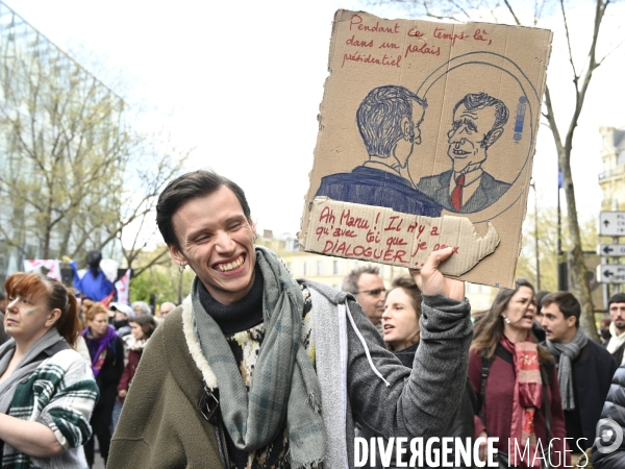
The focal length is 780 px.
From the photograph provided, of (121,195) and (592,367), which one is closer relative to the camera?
(592,367)

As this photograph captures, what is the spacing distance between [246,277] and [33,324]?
2.32 meters

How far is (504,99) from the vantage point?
2.35m

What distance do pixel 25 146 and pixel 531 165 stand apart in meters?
28.3

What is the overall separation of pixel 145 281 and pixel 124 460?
5972 centimetres

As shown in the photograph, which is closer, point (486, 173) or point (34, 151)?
point (486, 173)

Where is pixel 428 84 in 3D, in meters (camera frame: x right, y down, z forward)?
(0.35, -0.45, 2.38)

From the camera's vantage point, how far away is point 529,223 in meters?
44.7

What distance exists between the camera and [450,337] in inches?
84.1

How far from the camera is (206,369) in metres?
2.42

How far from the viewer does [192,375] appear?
2.46 metres

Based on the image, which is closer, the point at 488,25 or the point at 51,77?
the point at 488,25

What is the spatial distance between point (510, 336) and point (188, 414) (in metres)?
4.11

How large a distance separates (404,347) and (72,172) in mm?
26162

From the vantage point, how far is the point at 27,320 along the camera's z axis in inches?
171

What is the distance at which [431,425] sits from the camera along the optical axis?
2217 millimetres

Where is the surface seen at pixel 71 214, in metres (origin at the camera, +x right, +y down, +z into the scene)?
(-8.79, -0.74, 28.53)

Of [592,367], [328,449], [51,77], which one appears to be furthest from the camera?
[51,77]

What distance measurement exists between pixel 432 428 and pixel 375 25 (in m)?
1.24

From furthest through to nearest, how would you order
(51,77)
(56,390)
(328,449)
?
(51,77) → (56,390) → (328,449)

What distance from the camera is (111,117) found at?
3027cm

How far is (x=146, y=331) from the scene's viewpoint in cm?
1047

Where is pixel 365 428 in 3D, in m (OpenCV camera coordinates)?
(0.31, 1.14, 4.58)
